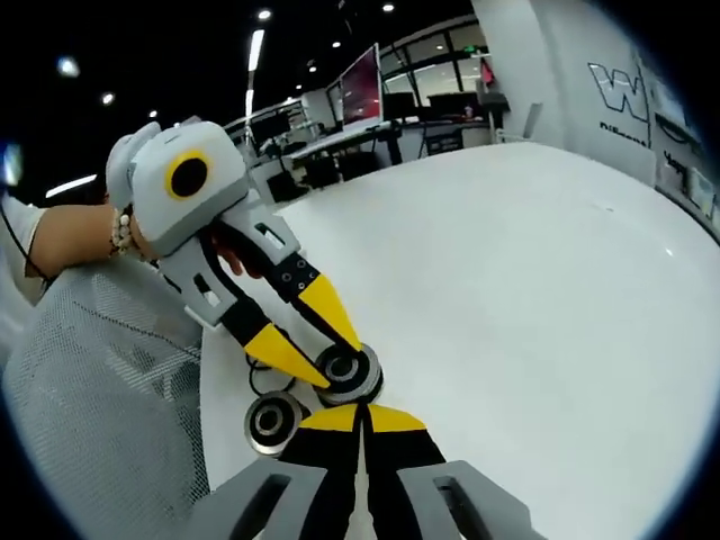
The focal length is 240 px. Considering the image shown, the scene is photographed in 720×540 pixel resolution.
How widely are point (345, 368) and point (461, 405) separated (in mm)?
70

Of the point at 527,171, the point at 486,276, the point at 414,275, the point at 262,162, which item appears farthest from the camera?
the point at 262,162

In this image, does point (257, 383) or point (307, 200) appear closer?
point (257, 383)

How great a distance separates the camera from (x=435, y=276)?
0.198 metres

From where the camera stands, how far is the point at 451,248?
22.3 centimetres

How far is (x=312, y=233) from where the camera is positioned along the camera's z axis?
0.331 m

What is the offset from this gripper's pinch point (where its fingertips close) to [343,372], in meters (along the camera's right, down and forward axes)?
(-0.015, -0.013, 0.004)

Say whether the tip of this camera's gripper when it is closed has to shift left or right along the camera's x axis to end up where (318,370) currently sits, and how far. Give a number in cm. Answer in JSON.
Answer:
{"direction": "left", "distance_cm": 2.8}

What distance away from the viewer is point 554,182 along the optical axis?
0.302 m

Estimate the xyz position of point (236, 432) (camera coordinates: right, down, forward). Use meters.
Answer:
(-0.089, 0.103, 0.128)

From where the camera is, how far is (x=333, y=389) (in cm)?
12.2

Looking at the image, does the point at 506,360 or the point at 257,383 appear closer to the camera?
the point at 506,360

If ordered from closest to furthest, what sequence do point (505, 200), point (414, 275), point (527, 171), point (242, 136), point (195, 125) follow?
point (195, 125) → point (414, 275) → point (505, 200) → point (527, 171) → point (242, 136)

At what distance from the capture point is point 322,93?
3450mm

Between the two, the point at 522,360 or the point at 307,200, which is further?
the point at 307,200

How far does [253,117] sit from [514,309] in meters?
5.036

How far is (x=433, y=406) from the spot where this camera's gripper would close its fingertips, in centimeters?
3.7

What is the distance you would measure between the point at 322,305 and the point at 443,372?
0.083 metres

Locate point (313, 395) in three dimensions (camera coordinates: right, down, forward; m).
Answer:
(-0.033, 0.071, 0.142)

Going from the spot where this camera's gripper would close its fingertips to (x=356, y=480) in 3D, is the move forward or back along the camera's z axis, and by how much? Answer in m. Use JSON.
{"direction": "back", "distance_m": 0.031}

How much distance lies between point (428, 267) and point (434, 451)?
0.168 m

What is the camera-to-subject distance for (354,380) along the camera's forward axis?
0.405 ft

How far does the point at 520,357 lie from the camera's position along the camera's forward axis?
0.122m

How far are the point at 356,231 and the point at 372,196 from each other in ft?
0.406

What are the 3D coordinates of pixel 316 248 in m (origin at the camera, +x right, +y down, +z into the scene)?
(-0.058, -0.049, 0.293)

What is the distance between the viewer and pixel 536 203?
257mm

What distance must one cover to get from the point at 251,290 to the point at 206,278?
0.472 feet
